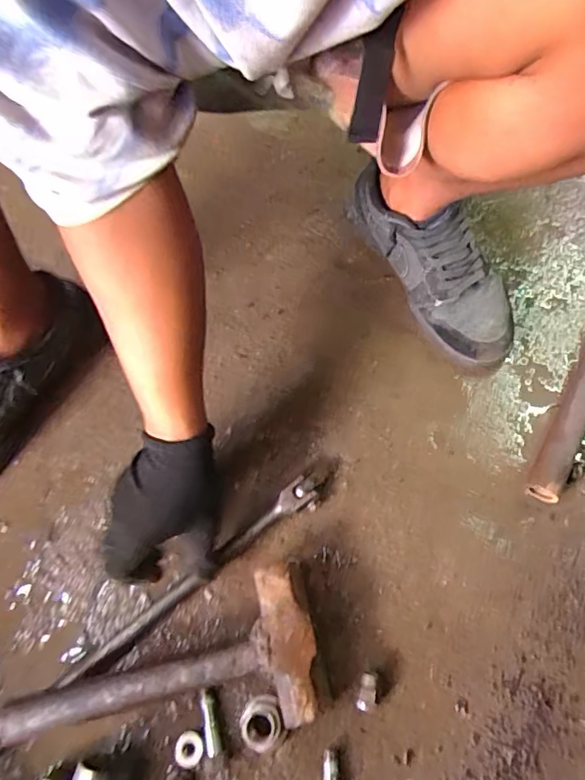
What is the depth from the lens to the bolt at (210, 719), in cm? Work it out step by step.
Opposite edges: (207, 688), (216, 757)
Actual size across the view ≈ 6.0 cm
Size in the image = √((216 - 207)² + (757 - 688)²) = 70 px
Focal length ≈ 510 px
Distance from the camera = focal length × actual size / size in the image = 510 × 6.0 / 70 = 43.7 cm
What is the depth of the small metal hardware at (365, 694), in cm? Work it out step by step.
Opposite edges: (371, 672), (364, 712)
Actual size across the view ≈ 3.5 cm
Size in the image = √((371 - 364)² + (712 - 672)²) = 41 px
Distance from the camera = focal length × actual size / size in the image = 510 × 3.5 / 41 = 43.5 cm
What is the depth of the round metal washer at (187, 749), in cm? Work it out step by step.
Opposite edges: (189, 730), (189, 769)
Actual size across the view ≈ 3.4 cm
Size in the image = 769 - 730 = 39 px
Distance from the camera = focal length × actual size / size in the image = 510 × 3.4 / 39 = 44.5 cm
